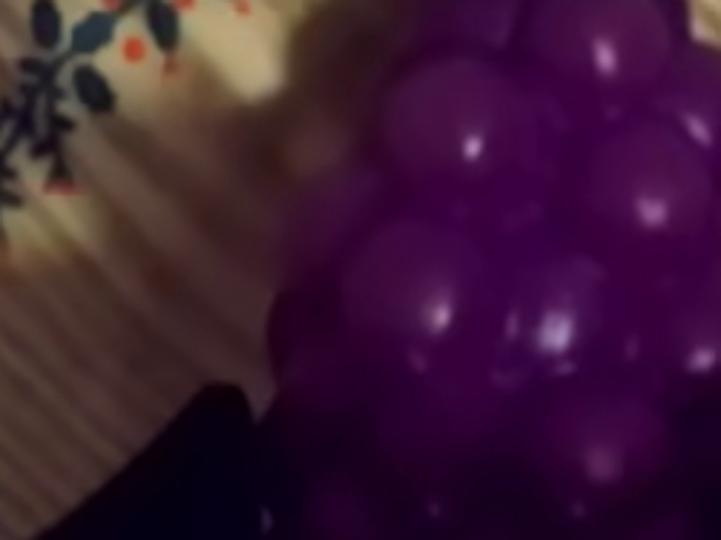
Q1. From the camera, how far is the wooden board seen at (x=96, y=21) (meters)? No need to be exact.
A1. roughly 0.16 meters

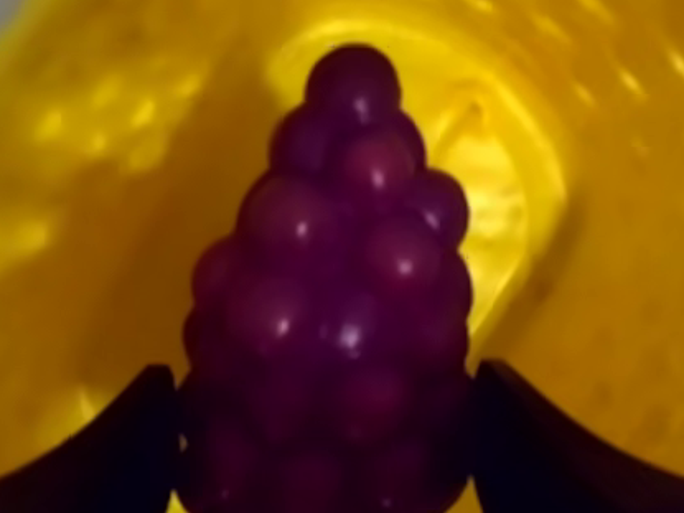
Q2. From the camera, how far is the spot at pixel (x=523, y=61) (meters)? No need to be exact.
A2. roughly 0.20 meters

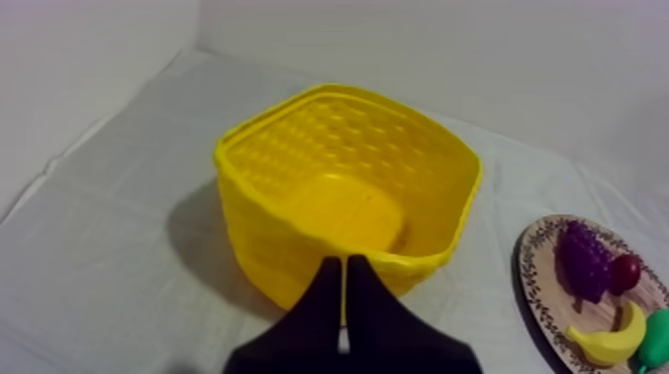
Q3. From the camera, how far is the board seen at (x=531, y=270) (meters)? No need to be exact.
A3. roughly 0.40 meters

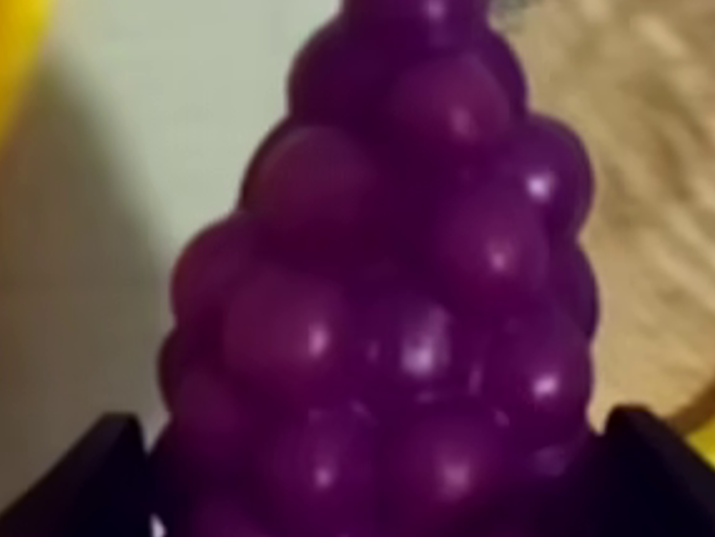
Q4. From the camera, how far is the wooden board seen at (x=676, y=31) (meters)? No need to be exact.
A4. roughly 0.35 meters

